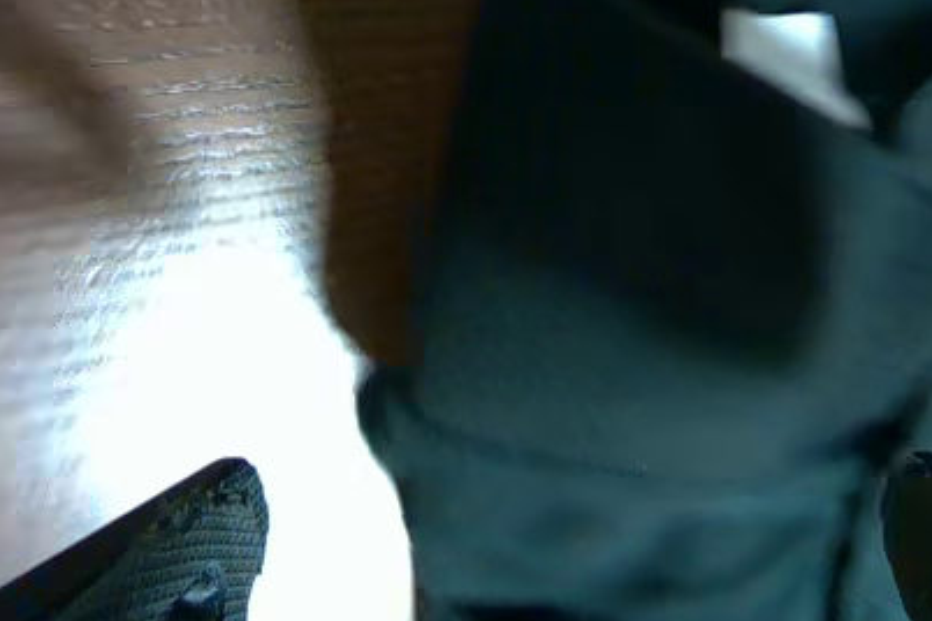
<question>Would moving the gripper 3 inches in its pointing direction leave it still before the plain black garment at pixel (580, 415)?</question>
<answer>no</answer>
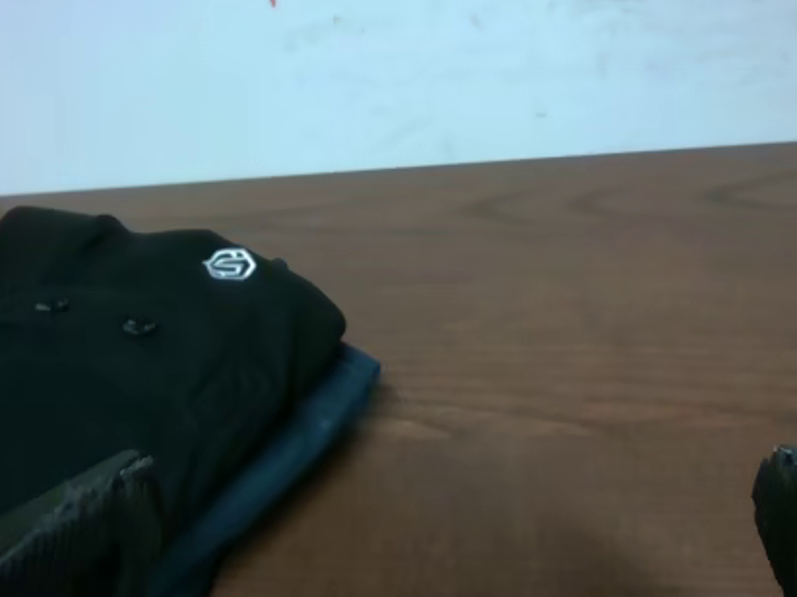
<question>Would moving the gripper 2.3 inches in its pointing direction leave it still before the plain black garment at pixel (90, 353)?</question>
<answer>yes</answer>
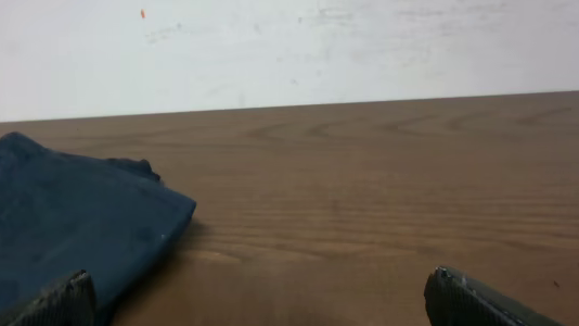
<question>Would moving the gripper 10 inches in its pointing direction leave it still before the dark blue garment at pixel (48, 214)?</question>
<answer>no</answer>
